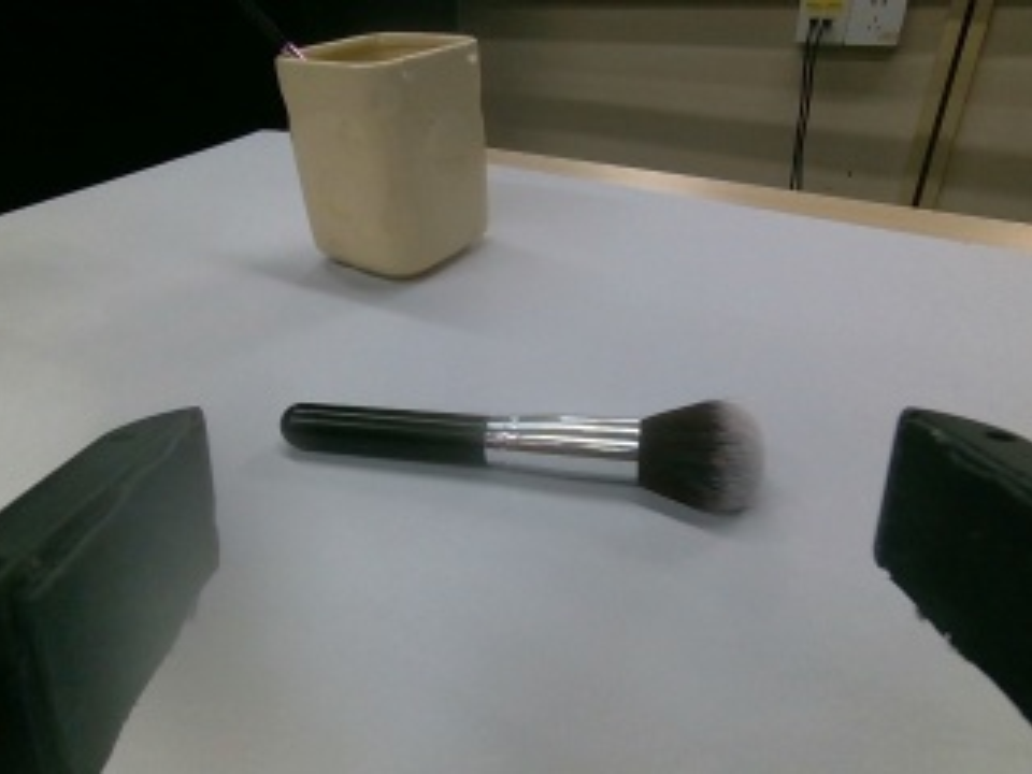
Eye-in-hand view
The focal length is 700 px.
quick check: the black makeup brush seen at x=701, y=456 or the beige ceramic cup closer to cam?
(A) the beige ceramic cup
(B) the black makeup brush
B
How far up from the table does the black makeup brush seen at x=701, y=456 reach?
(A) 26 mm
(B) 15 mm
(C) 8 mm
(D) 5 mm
A
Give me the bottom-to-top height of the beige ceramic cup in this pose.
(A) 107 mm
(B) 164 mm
A
